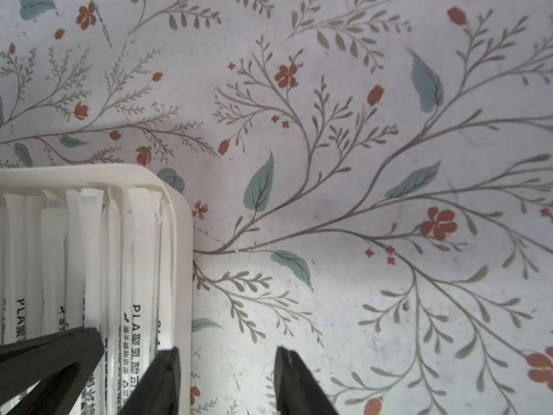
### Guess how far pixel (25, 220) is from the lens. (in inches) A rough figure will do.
That's 6 inches.

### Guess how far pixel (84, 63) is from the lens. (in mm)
Estimated at 172 millimetres.

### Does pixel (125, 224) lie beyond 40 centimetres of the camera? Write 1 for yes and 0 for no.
0

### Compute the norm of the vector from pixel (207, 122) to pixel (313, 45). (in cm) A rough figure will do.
Just about 7 centimetres.

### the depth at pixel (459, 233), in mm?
It's 159 millimetres away.

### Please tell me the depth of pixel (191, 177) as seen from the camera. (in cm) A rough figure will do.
Roughly 17 centimetres.

